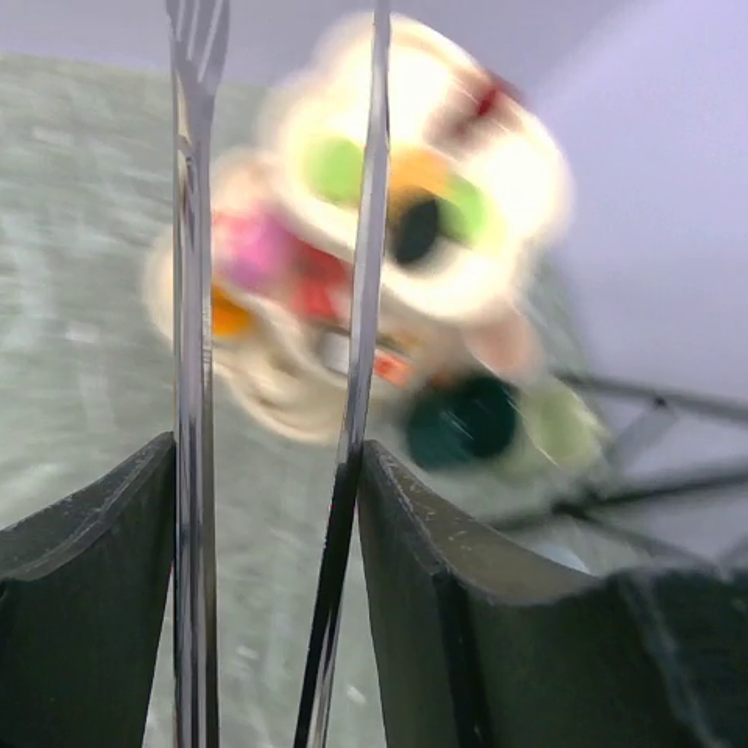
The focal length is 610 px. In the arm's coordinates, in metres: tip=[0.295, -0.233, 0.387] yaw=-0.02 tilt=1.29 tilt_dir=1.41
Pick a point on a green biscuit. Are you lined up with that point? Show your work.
Green biscuit: at (334, 159)
Going straight down, the gripper lands at: (74, 562)
Gap right in the image ≈ 0.087 m
Gap up in the image ≈ 0.216 m
Image right, in the arm's axes = (cos(yaw), sin(yaw)) = (cos(-0.02), sin(-0.02)) = (1.000, -0.020)
Image up, in the arm's axes = (-sin(yaw), cos(yaw)) = (0.020, 1.000)
Move = gap right × image right + gap up × image up = 0.087 × (1.000, -0.020) + 0.216 × (0.020, 1.000) = (0.091, 0.214) m
Goal = tip + move = (0.295, -0.233) + (0.091, 0.214) = (0.386, -0.019) m
Length of the move = √(0.091² + 0.214²) = 0.233 m
Lined up (within 0.02 m)? 0.233 ≥ 0.02, so no
